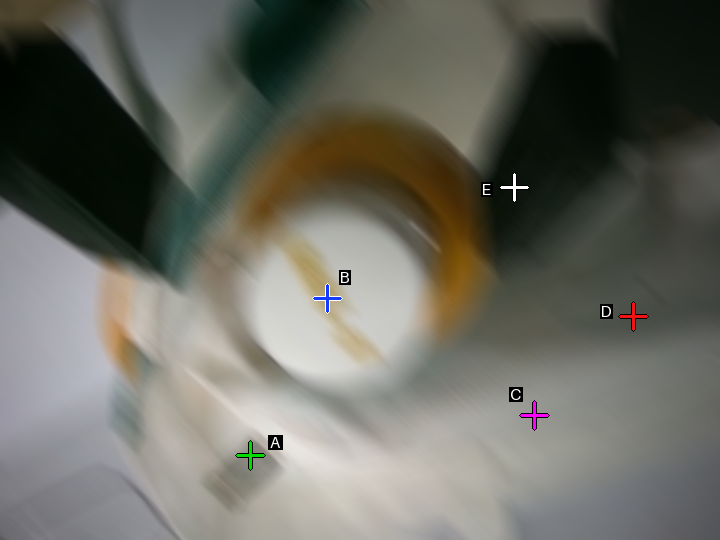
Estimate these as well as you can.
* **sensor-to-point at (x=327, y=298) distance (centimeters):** 7.6
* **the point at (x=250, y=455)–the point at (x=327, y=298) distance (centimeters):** 17.5
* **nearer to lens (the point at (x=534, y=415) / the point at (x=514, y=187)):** point at (x=514, y=187)
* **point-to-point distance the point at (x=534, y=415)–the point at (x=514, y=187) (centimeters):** 10.5
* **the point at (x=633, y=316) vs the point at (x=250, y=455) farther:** point at (x=250, y=455)
